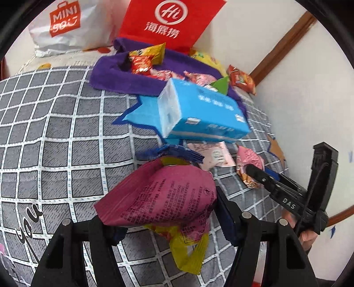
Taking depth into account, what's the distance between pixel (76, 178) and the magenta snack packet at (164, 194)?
Approximately 112 mm
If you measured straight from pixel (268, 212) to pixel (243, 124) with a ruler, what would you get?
Approximately 212 mm
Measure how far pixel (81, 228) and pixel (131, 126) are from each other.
Approximately 149 mm
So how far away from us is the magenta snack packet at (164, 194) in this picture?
Approximately 79 mm
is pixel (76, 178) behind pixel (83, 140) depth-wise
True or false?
False
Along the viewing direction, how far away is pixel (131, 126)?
Approximately 184 mm
